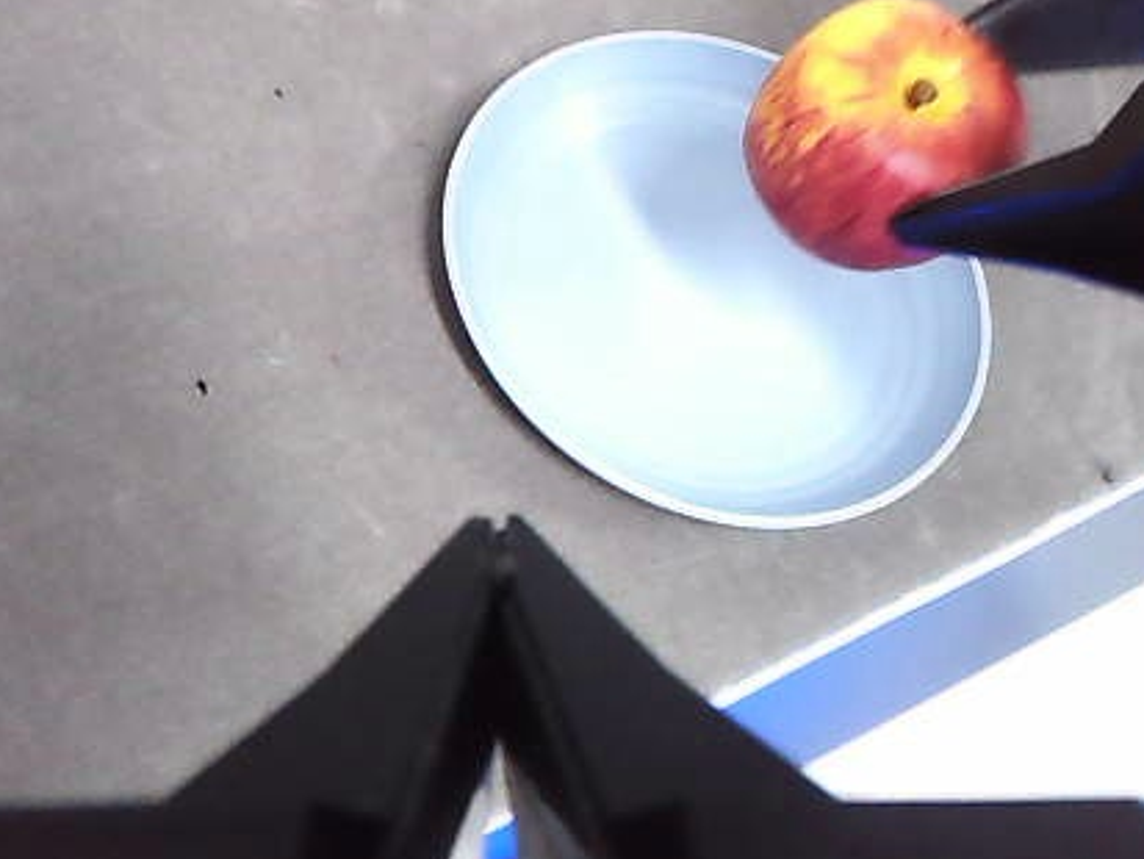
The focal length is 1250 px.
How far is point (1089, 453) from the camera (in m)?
0.454
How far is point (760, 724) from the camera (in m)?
0.383
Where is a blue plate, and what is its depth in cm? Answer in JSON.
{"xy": [746, 383], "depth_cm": 43.2}
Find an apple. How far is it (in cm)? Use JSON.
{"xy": [890, 109], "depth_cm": 33.8}
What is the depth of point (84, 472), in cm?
37.3
